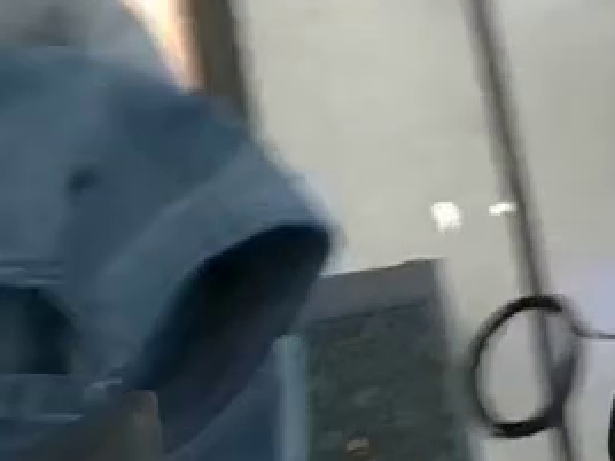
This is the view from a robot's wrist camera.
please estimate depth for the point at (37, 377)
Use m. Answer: 0.273 m.
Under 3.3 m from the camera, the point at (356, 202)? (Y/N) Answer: Y.
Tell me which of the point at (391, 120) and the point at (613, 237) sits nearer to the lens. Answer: The point at (391, 120).
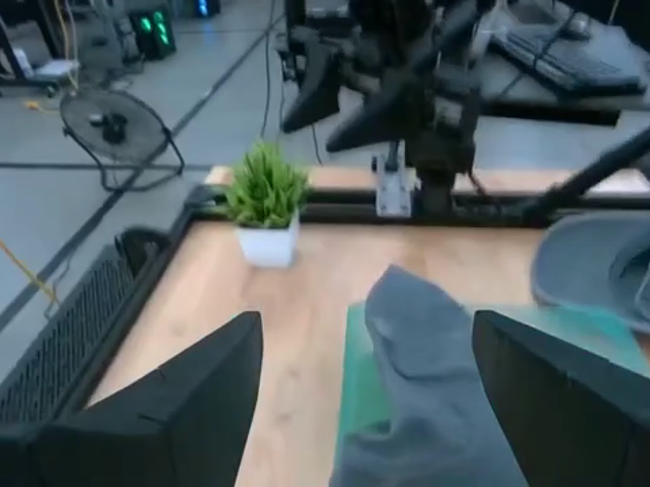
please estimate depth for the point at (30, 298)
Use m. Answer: 1.824 m.
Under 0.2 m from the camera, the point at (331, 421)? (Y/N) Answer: N.
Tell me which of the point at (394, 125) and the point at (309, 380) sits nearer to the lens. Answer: The point at (394, 125).
